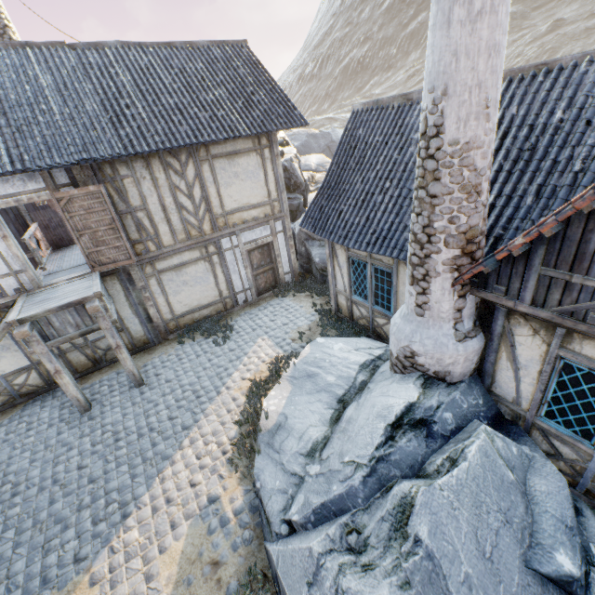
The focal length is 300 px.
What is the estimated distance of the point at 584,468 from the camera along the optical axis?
14.8ft

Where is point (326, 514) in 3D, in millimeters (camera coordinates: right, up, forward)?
(406, -3007, 4121)

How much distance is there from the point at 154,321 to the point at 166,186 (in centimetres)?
439

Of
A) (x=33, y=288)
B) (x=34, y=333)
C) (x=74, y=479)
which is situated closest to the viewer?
(x=74, y=479)

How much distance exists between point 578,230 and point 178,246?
9.46 metres

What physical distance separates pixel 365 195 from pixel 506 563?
7042 millimetres

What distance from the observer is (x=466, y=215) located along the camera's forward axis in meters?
4.20

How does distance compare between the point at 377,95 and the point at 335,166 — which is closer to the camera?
the point at 335,166

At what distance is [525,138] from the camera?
508 centimetres

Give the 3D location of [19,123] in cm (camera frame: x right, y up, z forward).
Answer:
(-674, 422, 720)

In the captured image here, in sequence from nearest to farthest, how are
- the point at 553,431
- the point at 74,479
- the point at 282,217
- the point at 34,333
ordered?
the point at 553,431 < the point at 74,479 < the point at 34,333 < the point at 282,217

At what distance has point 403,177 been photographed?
6891 millimetres

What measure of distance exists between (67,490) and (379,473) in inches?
253

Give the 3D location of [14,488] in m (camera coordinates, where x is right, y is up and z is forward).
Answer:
(-6.08, -4.10, 6.39)

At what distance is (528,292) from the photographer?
4.04 meters

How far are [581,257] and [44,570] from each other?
9.20 metres

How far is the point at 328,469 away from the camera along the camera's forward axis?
4789mm

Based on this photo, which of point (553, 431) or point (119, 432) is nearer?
point (553, 431)

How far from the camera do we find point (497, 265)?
4.21 metres

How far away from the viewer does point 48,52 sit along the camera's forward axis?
8.51 metres

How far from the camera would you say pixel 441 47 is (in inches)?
139

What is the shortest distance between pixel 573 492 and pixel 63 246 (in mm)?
16784

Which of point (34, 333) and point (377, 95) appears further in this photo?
point (377, 95)
